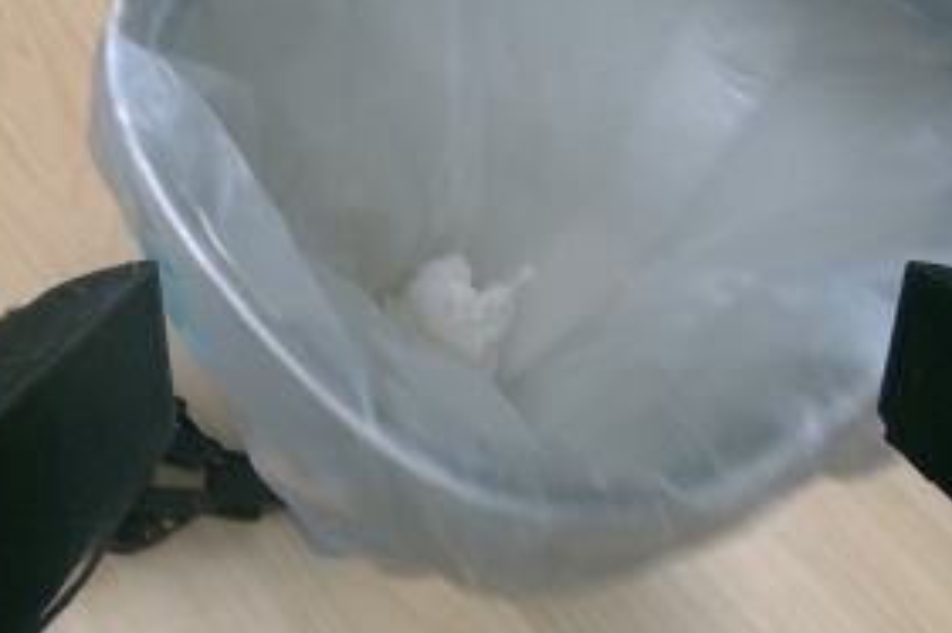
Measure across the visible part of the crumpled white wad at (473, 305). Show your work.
Real size ≈ 5.6 cm
Edge pixels: (407, 279), (511, 321)
Size in the image = √((511 - 407)² + (321 - 279)²) = 112 px
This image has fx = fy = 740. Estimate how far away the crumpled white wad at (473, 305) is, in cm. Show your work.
Distance = focal length · real size / size in the image = 740 · 5.6 / 112 = 37.0 cm
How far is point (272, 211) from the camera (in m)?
0.160
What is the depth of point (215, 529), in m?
0.335
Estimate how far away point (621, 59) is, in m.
0.274
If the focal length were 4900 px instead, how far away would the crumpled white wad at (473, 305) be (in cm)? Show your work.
Distance = focal length · real size / size in the image = 4900 · 5.6 / 112 = 245.0 cm
